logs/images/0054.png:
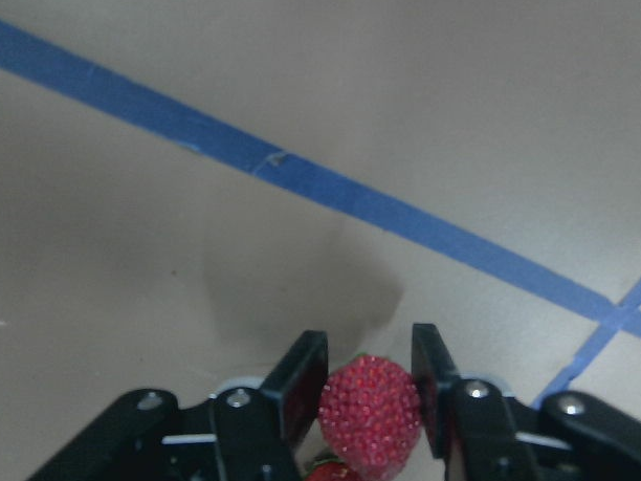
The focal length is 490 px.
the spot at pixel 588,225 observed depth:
0.14 meters
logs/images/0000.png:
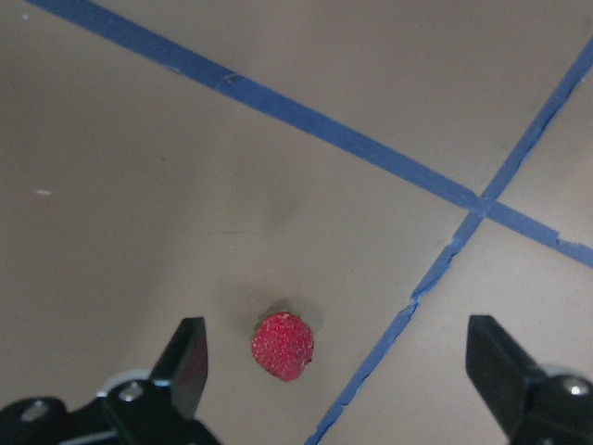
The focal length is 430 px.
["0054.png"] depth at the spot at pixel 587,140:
0.13 meters
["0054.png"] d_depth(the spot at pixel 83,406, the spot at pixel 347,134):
0.03 meters
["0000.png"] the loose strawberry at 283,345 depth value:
0.21 meters
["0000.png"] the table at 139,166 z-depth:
0.18 meters
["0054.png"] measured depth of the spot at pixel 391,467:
0.13 meters
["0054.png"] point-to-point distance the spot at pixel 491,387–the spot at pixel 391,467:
0.04 meters
